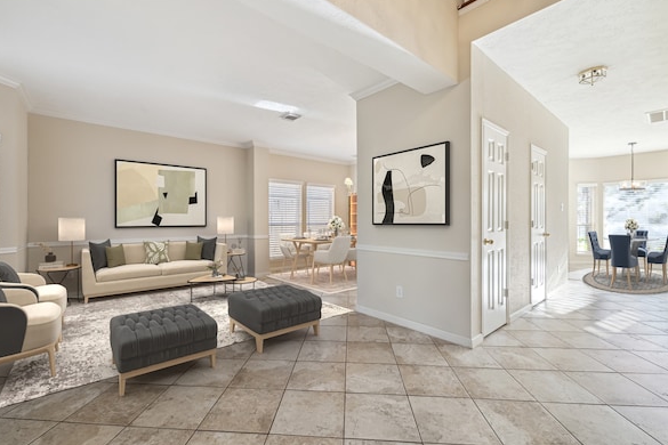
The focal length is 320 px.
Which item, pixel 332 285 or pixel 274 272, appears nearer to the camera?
pixel 332 285

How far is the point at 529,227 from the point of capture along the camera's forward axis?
4.19 m

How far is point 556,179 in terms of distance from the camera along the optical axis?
5.16 m

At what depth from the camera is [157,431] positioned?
6.04ft

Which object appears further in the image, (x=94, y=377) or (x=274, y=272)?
(x=274, y=272)

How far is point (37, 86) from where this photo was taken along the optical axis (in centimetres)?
380

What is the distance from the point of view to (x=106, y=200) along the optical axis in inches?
207

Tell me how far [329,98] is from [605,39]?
2848mm

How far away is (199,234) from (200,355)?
4215mm

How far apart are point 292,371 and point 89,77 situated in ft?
12.8

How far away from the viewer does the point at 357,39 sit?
226 centimetres

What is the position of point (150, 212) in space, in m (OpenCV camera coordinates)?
(-3.32, -0.18, 5.68)

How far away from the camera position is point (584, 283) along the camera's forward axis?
6.07m

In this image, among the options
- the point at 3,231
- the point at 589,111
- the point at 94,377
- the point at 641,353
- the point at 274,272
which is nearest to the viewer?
the point at 94,377

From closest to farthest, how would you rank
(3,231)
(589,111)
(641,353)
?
(641,353) → (3,231) → (589,111)

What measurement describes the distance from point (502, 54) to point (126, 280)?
5.68 m

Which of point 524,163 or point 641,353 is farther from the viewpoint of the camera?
point 524,163

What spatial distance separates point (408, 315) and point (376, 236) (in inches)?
38.1

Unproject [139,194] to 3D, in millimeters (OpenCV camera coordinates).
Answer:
(-3437, -499, 5553)

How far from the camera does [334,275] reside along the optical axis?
6825 mm

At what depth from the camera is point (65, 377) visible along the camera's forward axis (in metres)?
2.44

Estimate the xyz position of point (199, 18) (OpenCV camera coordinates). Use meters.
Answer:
(-1.11, -1.68, 2.58)

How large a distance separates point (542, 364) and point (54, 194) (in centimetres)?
654
